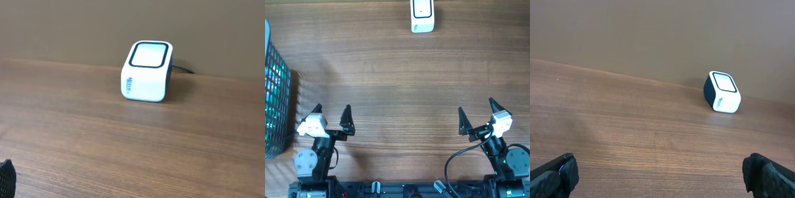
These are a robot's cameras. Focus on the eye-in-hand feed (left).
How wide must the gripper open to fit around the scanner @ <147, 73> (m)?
0.096
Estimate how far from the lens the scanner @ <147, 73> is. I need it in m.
0.515
